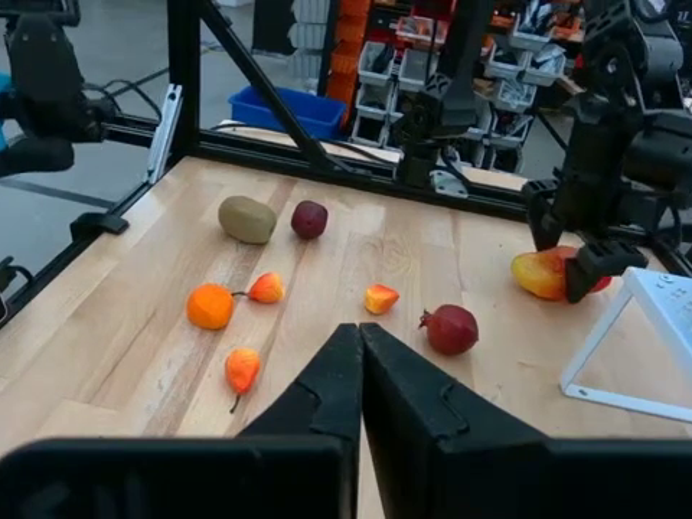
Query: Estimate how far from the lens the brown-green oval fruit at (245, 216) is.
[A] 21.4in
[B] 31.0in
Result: A
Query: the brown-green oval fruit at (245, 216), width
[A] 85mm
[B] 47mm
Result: B
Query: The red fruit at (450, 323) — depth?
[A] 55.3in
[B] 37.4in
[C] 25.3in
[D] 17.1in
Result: D
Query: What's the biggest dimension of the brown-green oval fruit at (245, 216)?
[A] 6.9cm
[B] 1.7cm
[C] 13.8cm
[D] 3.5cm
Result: A
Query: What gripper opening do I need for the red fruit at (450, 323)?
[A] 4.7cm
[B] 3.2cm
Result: A
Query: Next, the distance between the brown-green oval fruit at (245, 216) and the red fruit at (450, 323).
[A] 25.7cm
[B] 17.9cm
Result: A
